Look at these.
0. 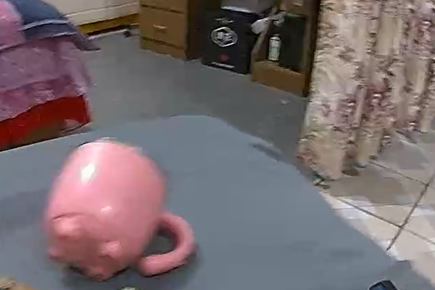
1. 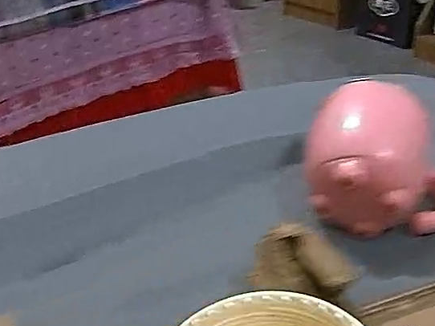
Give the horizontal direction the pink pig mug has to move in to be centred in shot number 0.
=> Right.
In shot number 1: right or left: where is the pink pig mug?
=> Right.
